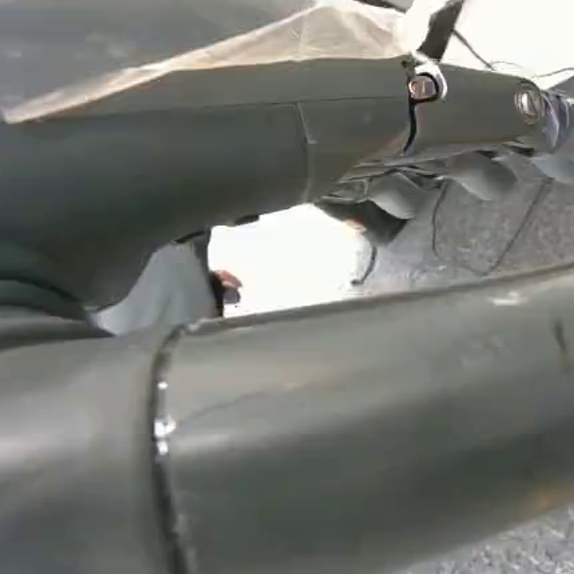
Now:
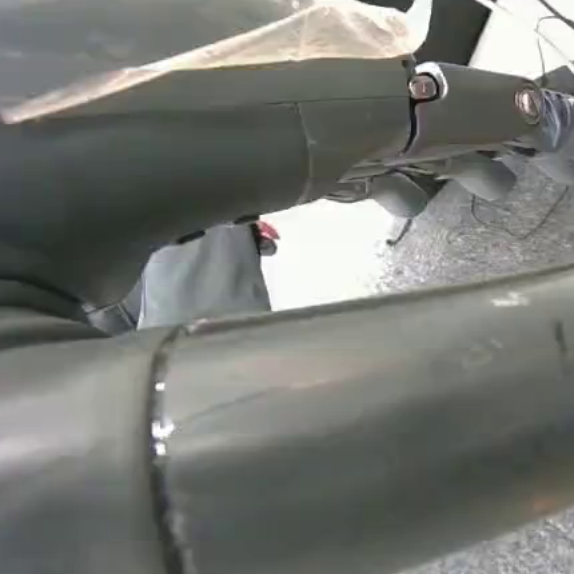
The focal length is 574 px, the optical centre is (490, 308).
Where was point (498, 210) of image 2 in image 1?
[458, 247]
